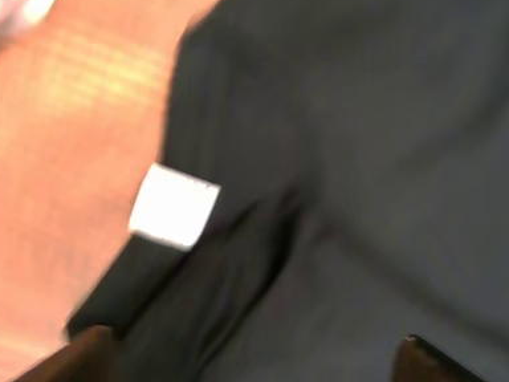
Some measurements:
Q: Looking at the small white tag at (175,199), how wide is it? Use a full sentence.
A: The true width of the small white tag at (175,199) is 0.038 metres.
